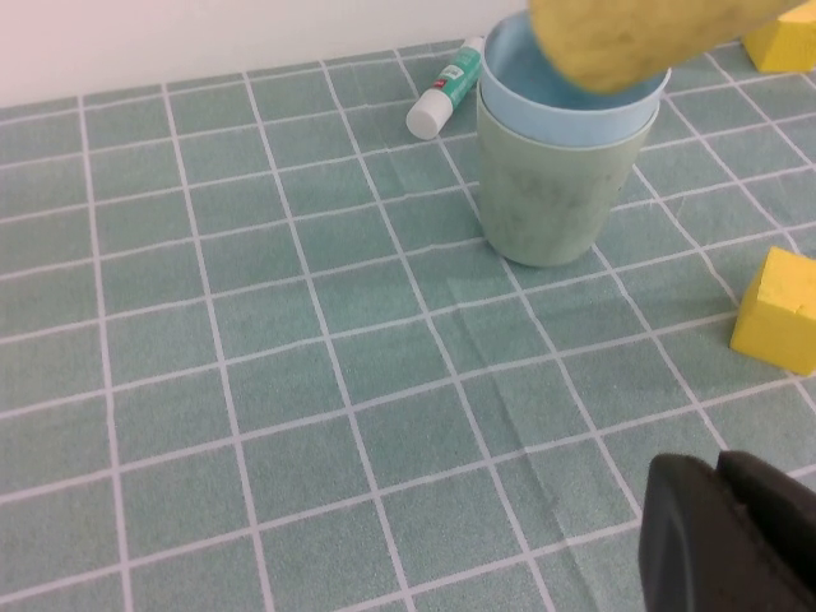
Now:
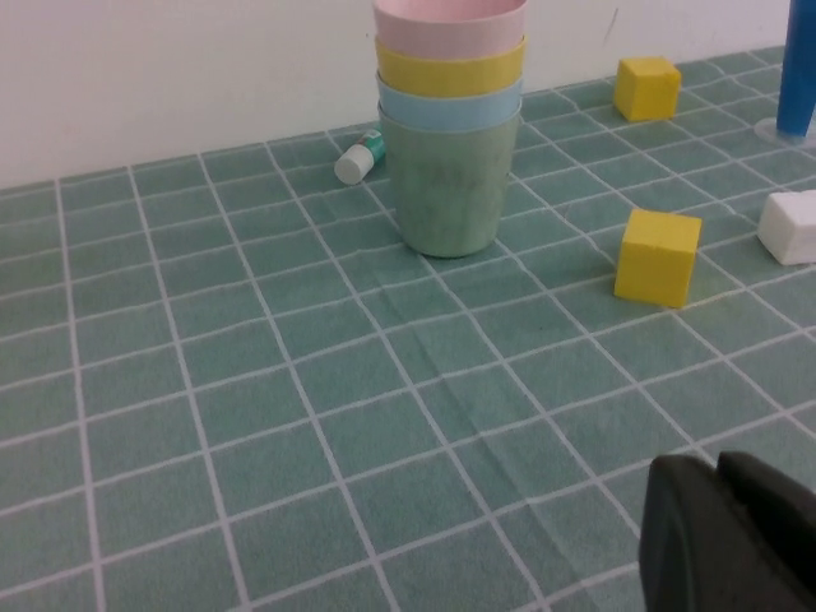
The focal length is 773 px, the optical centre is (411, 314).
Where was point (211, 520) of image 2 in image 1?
out of view
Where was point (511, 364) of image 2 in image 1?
[605, 438]
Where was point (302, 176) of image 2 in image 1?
[366, 119]
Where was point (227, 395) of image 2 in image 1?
[279, 449]
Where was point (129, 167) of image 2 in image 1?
[164, 87]
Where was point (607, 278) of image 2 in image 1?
[723, 319]
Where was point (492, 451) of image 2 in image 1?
[580, 569]
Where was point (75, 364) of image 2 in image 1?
[107, 383]
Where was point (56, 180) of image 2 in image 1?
[80, 98]
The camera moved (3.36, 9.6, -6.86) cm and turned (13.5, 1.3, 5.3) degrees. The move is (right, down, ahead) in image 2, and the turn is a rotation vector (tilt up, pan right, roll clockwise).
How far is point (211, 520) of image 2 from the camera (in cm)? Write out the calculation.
In image 1: out of view, so can't triangulate
Estimated depth ≈ 30.8 cm
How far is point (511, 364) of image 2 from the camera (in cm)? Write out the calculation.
In image 1: (605, 438)
Lens distortion: small
Corrected for the turn = (605, 438) rotated by (-13.5, -1.3, -5.3) degrees = (619, 615)
Shift in y = 615 − 364 = 251 px
Pixels from centre = 615 − 314 = 301 px
Depth = (focal length × move down − pixels from centre × move ahead) / shift = (773 × 9.6 − 301 × (-6.86)) / 251 = (7420.8 − (-2064.86)) / 251 = 9485.66 / 251 = 37.8 cm
